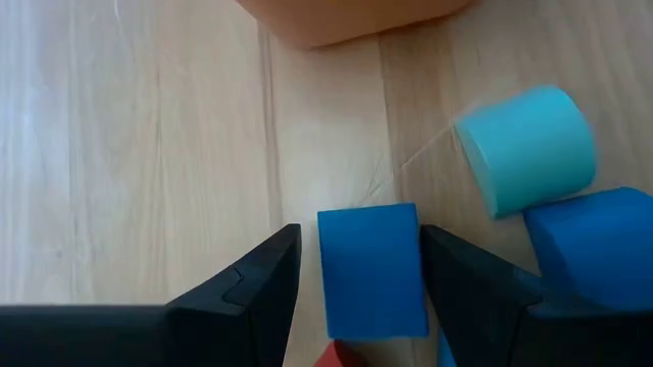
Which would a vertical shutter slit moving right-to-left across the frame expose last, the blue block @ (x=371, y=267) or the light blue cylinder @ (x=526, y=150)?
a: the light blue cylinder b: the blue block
b
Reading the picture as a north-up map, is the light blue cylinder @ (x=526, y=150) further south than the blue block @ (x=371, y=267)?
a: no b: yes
a
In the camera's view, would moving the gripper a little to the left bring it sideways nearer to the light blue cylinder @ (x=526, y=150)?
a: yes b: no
b
